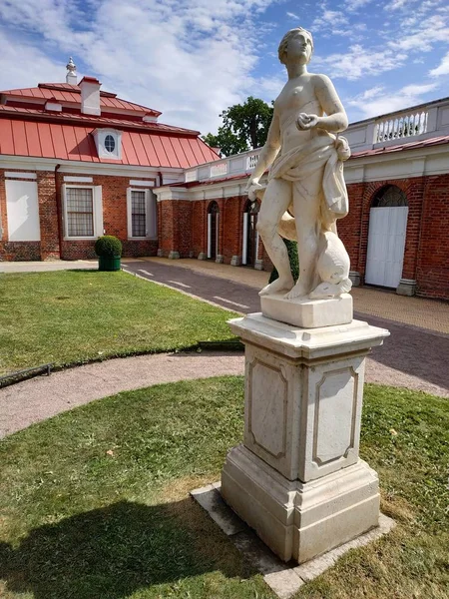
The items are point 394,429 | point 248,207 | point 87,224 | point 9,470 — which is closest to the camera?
point 9,470

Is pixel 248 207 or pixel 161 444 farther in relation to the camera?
pixel 248 207

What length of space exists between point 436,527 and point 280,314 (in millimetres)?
1751

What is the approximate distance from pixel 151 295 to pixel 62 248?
11.8 meters

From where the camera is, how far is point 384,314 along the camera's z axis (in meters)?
9.48

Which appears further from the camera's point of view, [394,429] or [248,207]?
[248,207]

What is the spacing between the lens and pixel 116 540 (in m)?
2.76

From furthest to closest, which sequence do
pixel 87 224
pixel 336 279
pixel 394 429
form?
pixel 87 224
pixel 394 429
pixel 336 279

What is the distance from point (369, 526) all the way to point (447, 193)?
9.90 m

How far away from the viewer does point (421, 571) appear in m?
2.52

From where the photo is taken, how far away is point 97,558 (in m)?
2.62

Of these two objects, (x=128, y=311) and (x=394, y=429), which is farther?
(x=128, y=311)

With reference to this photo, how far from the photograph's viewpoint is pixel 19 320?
333 inches

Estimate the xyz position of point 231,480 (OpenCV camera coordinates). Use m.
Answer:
(0.05, 1.29, 3.08)

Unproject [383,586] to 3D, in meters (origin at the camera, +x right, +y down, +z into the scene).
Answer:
(0.89, 1.60, 2.41)

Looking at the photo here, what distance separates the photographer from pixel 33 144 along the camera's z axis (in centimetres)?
2034

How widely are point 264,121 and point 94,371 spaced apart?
3616 centimetres

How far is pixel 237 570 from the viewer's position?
2527 mm

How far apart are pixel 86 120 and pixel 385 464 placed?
898 inches

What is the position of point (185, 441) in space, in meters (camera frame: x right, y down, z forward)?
(-0.37, 1.32, 4.01)

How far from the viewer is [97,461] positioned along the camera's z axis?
3680 mm

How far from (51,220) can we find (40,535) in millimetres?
19982

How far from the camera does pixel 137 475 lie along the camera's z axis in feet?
11.4
